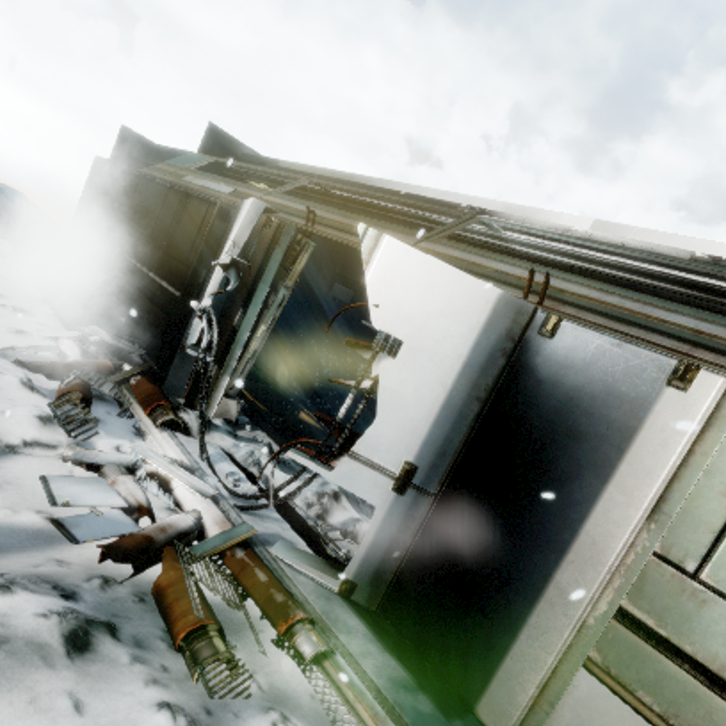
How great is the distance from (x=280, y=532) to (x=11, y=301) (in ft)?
24.0

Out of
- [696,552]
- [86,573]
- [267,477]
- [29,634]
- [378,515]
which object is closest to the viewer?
[29,634]

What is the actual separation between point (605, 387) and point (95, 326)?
7771 millimetres

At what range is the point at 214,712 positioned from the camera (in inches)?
112

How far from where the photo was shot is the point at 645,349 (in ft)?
12.0

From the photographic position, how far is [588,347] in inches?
155

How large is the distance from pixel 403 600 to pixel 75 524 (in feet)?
8.22

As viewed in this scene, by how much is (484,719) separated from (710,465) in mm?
2204

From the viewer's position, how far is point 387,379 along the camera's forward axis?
14.4 feet

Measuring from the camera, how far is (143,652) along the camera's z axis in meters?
3.00

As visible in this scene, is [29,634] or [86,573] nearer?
[29,634]

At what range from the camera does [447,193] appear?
977 centimetres

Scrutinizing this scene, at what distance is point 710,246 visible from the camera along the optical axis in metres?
6.54

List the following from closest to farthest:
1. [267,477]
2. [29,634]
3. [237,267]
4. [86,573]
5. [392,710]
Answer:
[29,634] < [392,710] < [86,573] < [267,477] < [237,267]

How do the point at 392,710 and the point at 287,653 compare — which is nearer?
the point at 392,710

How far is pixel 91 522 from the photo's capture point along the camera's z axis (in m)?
3.97

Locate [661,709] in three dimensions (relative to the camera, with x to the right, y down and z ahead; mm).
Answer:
(1587, 1843, 2822)

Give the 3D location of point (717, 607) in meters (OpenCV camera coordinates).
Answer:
(1.84, 1.27, 2.81)

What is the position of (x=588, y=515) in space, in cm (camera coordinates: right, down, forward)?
(145, 99, 357)

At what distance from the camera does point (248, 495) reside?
560 cm

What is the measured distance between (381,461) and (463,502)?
70 cm

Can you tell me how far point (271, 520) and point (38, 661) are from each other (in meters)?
2.87
